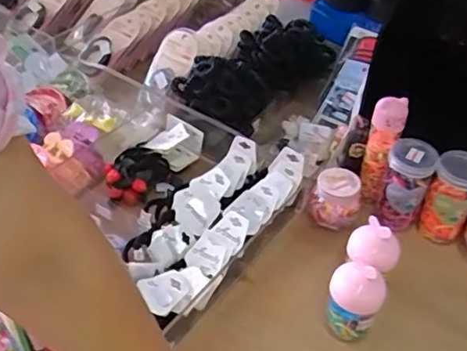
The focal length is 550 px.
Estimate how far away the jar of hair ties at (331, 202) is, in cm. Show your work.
Edges: (335, 166), (335, 230)
Physical size ~ 7.9 cm
Apparent size = 230 - 166 = 64 px
Distance = focal length * physical size / apparent size = 550 * 7.9 / 64 = 67.9 cm
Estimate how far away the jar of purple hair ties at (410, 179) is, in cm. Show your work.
Edges: (419, 139), (390, 228)
Physical size ~ 11.4 cm
Apparent size = sqrt((419 - 390)**2 + (228 - 139)**2) = 94 px
Distance = focal length * physical size / apparent size = 550 * 11.4 / 94 = 66.7 cm
